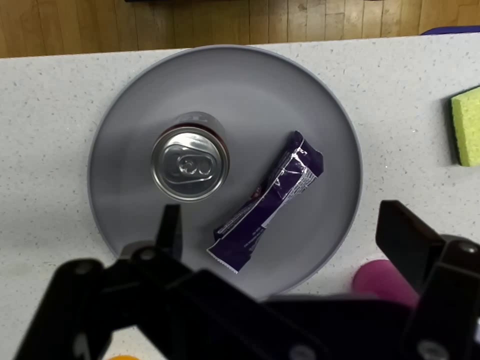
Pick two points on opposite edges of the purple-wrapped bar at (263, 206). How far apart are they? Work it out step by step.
True size ≈ 14.3 cm
Edge pixels: (220, 262), (311, 147)
Size in the image = sqrt((311 - 220)^2 + (262 - 147)^2) = 147 px
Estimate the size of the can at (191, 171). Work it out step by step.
True size ≈ 5.7 cm
Edge pixels: (177, 121), (200, 199)
Size in the image = sqrt((200 - 177)^2 + (199 - 121)^2) = 81 px
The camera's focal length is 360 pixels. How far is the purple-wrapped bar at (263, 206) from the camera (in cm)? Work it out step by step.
Distance from the camera = focal length * true size / size in the image = 360 * 14.3 / 147 = 35.0 cm
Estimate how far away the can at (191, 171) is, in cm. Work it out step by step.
Distance from the camera = focal length * true size / size in the image = 360 * 5.7 / 81 = 25.3 cm
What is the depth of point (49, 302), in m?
0.09
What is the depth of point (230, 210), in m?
0.37
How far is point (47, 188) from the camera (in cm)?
36.9
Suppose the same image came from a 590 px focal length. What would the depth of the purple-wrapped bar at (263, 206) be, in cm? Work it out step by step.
Distance from the camera = focal length * true size / size in the image = 590 * 14.3 / 147 = 57.4 cm
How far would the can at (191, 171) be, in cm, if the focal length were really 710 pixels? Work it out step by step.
Distance from the camera = focal length * true size / size in the image = 710 * 5.7 / 81 = 50.0 cm
